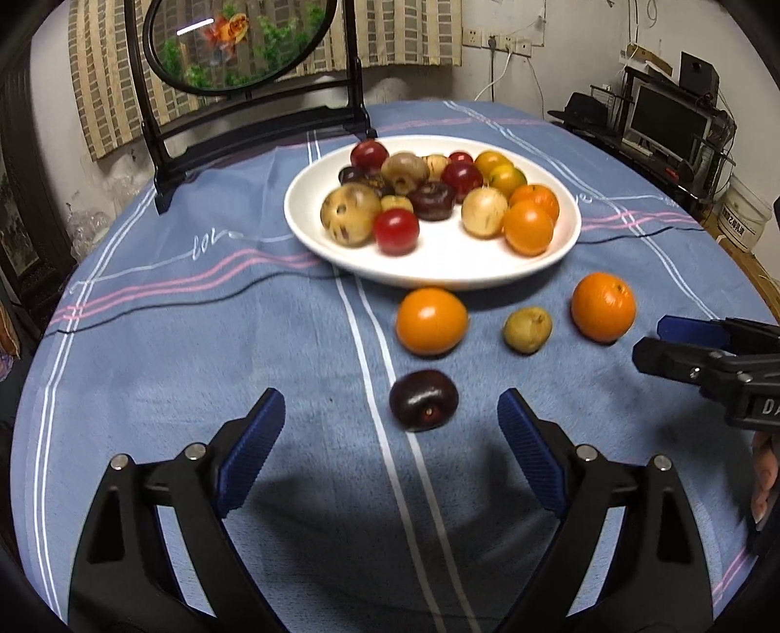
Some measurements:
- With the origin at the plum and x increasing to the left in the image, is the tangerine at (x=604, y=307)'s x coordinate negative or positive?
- Negative.
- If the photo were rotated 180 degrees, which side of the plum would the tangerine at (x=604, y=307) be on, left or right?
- Left.
